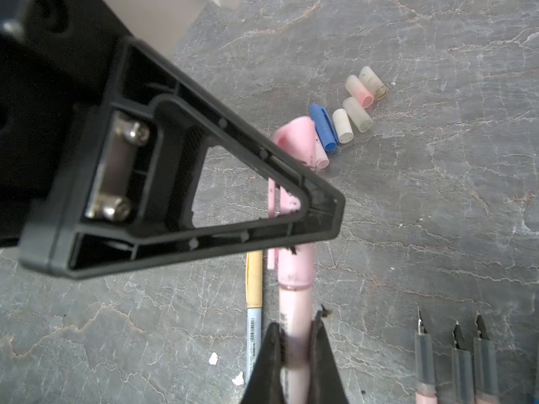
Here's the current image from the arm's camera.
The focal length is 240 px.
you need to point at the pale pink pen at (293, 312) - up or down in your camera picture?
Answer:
Up.
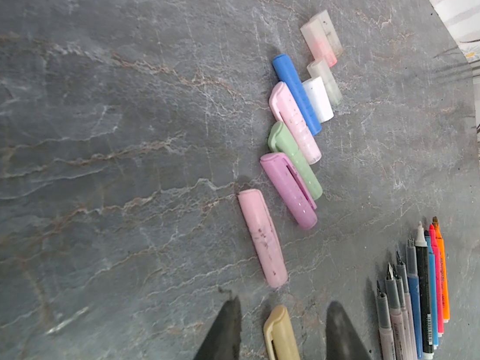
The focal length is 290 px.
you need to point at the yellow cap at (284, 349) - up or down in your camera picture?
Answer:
Down.
